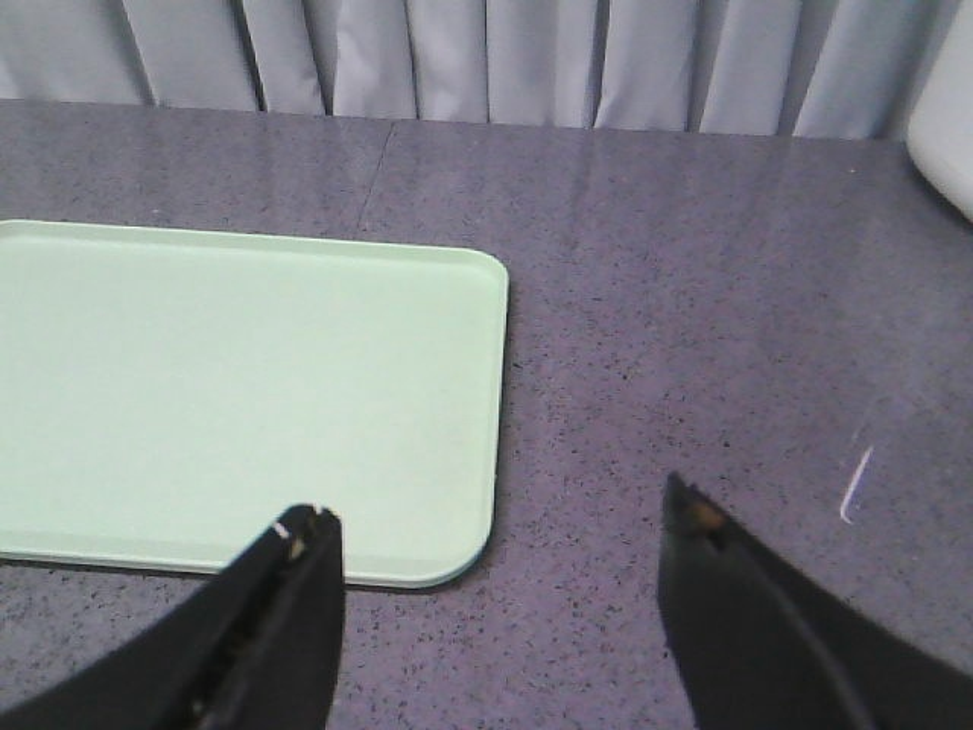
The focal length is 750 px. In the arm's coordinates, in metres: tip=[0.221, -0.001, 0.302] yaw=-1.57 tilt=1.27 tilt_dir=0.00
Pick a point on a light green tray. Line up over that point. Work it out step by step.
Light green tray: pixel (201, 380)
Spot straight below the gripper: below the image
Gap right in the image ≈ -0.163 m
Gap up in the image ≈ 0.248 m
Image right, in the arm's axes = (cos(yaw), sin(yaw)) = (cos(-1.57), sin(-1.57)) = (0.001, -1.000)
Image up, in the arm's axes = (-sin(yaw), cos(yaw)) = (1.000, 0.001)
Move = gap right × image right + gap up × image up = -0.163 × (0.001, -1.000) + 0.248 × (1.000, 0.001) = (0.248, 0.163) m
Target = tip + move = (0.221, -0.001) + (0.248, 0.163) = (0.469, 0.162) m
Length of the move = √(0.248² + 0.163²) = 0.297 m
Lined up already (within 0.02 m)? 0.297 ≥ 0.02, so no
